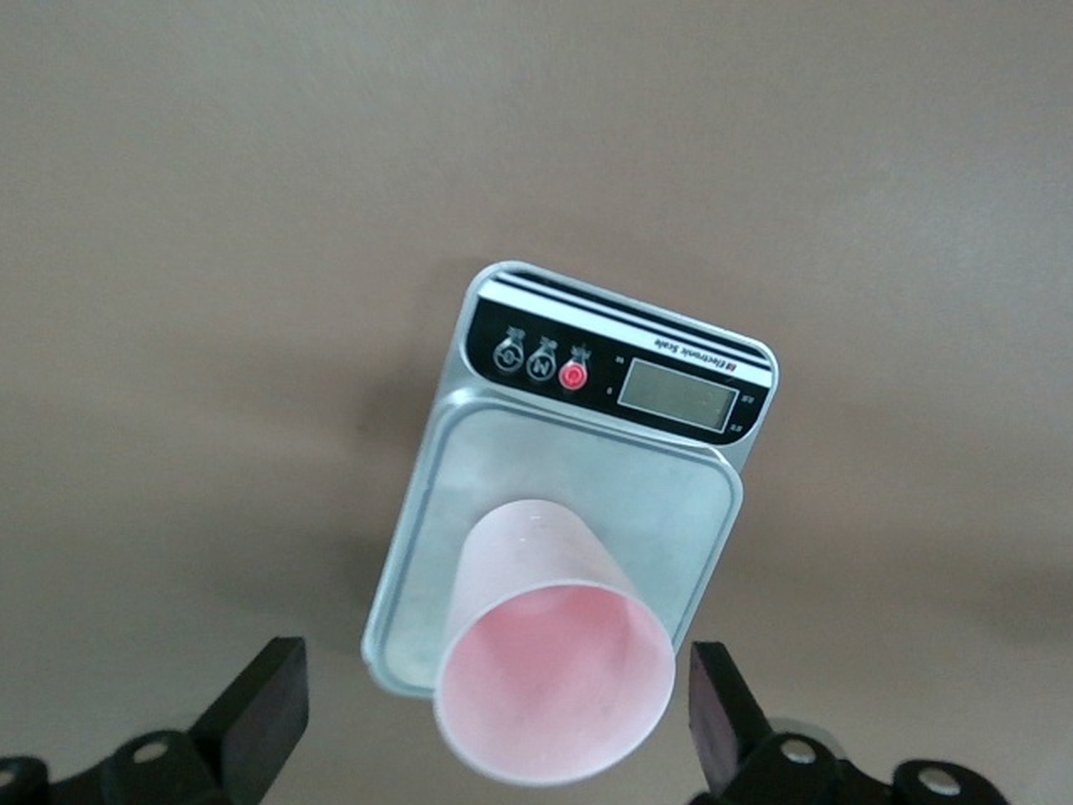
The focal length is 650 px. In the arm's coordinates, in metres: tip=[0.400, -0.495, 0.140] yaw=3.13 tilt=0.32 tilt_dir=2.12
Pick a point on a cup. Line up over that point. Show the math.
Cup: pixel (575, 686)
Going straight down, the gripper lands at: (467, 463)
Error right in the picture ≈ 0.030 m
Error up in the picture ≈ -0.061 m
Picture right, in the arm's axes = (cos(yaw), sin(yaw)) = (cos(3.13), sin(3.13)) = (-1.000, 0.012)
Picture up, in the arm's axes = (-sin(yaw), cos(yaw)) = (-0.012, -1.000)
Move = error right · picture right + error up · picture up = 0.030 · (-1.000, 0.012) + (-0.061) · (-0.012, -1.000) = (-0.029, 0.061) m
New position = tip + move = (0.400, -0.495) + (-0.029, 0.061) = (0.371, -0.434) m
Distance to move = √((-0.029)² + 0.061²) = 0.068 m
Lined up before the move (within 0.02 m)? 0.068 ≥ 0.02, so no
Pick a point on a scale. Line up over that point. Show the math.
Scale: pixel (594, 401)
Going straight down, the gripper lands at: (467, 463)
Error right in the picture ≈ 0.058 m
Error up in the picture ≈ 0.017 m
Picture right, in the arm's axes = (cos(yaw), sin(yaw)) = (cos(3.13), sin(3.13)) = (-1.000, 0.012)
Picture up, in the arm's axes = (-sin(yaw), cos(yaw)) = (-0.012, -1.000)
Move = error right · picture right + error up · picture up = 0.058 · (-1.000, 0.012) + 0.017 · (-0.012, -1.000) = (-0.058, -0.016) m
New position = tip + move = (0.400, -0.495) + (-0.058, -0.016) = (0.342, -0.511) m
Distance to move = √((-0.058)² + (-0.016)²) = 0.060 m
Lined up before the move (within 0.02 m)? 0.060 ≥ 0.02, so no
